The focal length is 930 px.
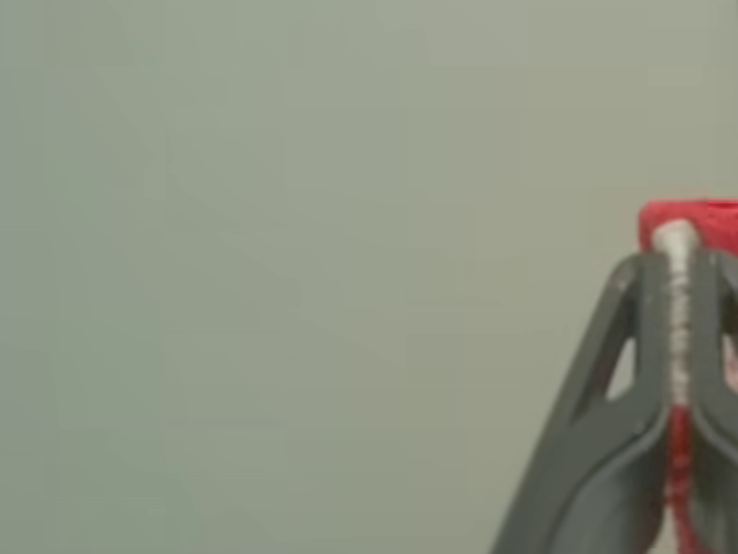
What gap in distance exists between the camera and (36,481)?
0.447m

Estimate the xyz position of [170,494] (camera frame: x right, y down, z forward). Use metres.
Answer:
(-0.079, 0.092, 0.438)

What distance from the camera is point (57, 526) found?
0.446m

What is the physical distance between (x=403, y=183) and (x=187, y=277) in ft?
0.330

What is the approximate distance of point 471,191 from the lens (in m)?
0.426

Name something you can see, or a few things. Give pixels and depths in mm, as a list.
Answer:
- pale wall (6, 147): 439 mm

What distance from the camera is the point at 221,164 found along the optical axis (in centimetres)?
43.2

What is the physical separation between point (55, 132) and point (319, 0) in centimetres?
12.2

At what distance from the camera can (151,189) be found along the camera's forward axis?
436 mm

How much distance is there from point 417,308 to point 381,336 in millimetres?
20

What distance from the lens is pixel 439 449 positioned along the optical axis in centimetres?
43.0

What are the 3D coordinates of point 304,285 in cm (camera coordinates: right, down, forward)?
(-2.5, 0.3, 43.5)

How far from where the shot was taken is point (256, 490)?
17.14 inches

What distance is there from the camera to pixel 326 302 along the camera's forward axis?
1.424 ft
